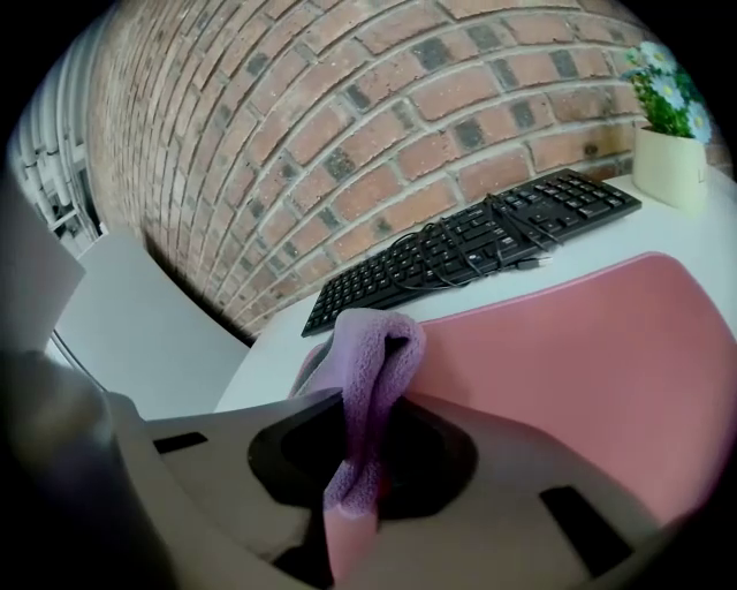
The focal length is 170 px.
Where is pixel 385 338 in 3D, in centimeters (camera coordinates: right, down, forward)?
(0.8, 1.8, 8.3)

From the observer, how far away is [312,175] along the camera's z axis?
0.772ft

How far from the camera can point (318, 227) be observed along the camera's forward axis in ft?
0.988

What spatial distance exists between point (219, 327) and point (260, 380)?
1.790 ft

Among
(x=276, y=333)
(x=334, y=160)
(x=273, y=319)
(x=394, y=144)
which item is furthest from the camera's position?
(x=273, y=319)

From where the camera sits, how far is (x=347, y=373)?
0.081 meters

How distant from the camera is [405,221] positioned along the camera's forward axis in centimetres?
26.2

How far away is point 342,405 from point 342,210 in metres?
0.281

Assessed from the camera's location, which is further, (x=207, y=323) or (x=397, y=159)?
(x=207, y=323)

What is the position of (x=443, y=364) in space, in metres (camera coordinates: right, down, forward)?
(0.053, 0.045, 0.115)

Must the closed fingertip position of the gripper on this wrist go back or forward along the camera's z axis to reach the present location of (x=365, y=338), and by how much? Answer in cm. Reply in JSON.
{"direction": "back", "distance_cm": 2.6}

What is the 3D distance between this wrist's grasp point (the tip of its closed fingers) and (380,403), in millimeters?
29

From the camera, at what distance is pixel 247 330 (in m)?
0.729

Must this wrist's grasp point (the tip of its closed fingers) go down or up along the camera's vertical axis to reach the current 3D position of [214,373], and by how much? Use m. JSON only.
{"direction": "down", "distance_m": 0.236}

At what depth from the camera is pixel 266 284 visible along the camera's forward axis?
1.478ft

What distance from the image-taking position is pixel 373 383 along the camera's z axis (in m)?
0.081

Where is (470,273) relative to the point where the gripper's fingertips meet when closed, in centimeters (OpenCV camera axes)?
(9.5, -7.7, 3.1)

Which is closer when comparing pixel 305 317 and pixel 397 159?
pixel 397 159

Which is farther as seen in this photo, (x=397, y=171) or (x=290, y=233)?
(x=290, y=233)

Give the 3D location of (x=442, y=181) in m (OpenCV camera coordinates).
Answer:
(0.105, -0.170, 0.207)

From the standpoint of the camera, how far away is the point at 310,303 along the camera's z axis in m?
0.384

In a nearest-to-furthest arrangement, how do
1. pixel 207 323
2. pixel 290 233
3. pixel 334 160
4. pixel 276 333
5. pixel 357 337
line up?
1. pixel 357 337
2. pixel 334 160
3. pixel 290 233
4. pixel 276 333
5. pixel 207 323

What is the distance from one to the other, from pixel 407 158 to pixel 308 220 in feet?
0.649

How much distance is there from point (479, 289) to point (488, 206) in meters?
0.117

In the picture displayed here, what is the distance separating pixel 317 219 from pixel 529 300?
31.9 cm

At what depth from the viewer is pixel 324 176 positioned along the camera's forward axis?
0.235 meters

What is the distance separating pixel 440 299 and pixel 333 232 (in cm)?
23.2
